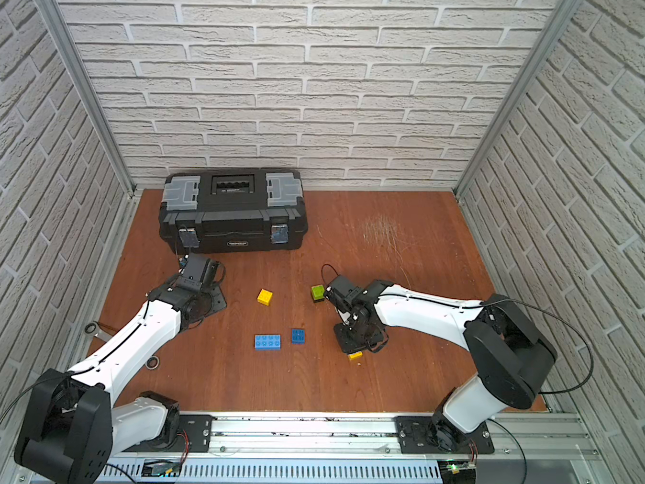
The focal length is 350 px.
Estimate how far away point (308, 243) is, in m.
1.080
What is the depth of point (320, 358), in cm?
86.6
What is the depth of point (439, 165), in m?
1.200
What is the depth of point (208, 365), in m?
0.854
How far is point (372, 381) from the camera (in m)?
0.830
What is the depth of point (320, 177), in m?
1.237
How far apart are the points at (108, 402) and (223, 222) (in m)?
0.569
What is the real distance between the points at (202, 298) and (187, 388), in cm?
27.8
